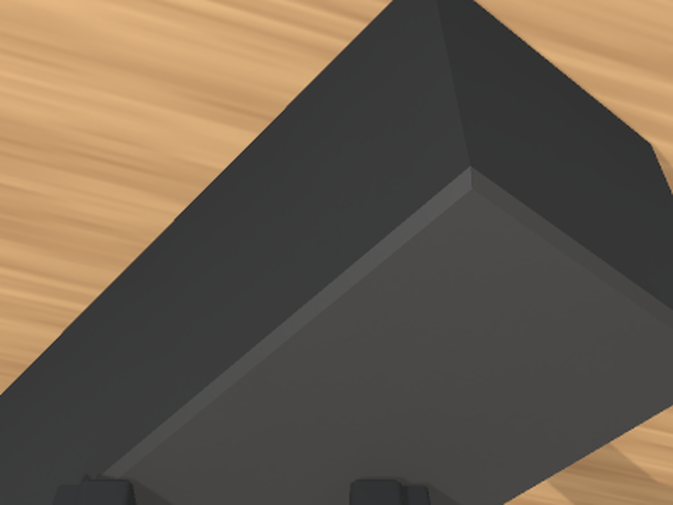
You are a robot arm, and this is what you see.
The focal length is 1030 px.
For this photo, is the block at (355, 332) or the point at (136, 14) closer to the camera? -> The block at (355, 332)
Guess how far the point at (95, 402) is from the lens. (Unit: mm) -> 144 millimeters
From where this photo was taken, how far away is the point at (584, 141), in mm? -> 128 millimeters
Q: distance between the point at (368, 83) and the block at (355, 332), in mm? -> 32 millimeters
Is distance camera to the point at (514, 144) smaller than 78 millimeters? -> No
